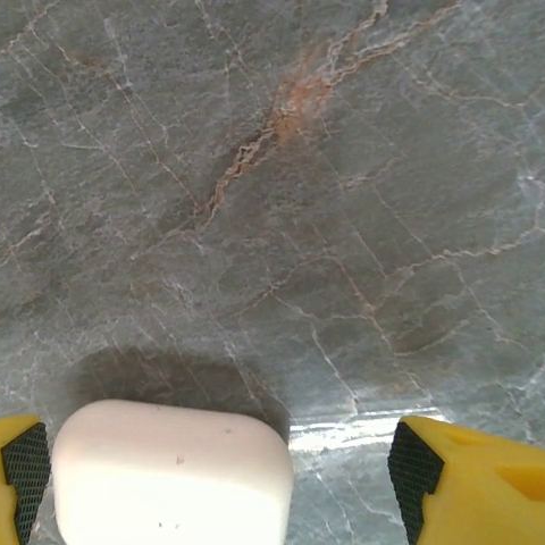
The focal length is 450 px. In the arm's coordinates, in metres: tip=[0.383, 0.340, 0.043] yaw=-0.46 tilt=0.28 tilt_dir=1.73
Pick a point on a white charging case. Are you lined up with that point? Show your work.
White charging case: pixel (173, 478)
Going straight down, the gripper lands at: (232, 384)
Error right in the picture ≈ -0.011 m
Error up in the picture ≈ -0.013 m
Picture right, in the arm's axes = (cos(yaw), sin(yaw)) = (cos(-0.46), sin(-0.46)) = (0.896, -0.444)
Picture up, in the arm's axes = (-sin(yaw), cos(yaw)) = (0.444, 0.896)
Move = error right × picture right + error up × picture up = -0.011 × (0.896, -0.444) + (-0.013) × (0.444, 0.896) = (-0.016, -0.007) m
New position = tip + move = (0.383, 0.340) + (-0.016, -0.007) = (0.367, 0.333) m
Length of the move = √((-0.016)² + (-0.007)²) = 0.017 m
Lined up (within 0.02 m)? 0.017 < 0.02, so yes
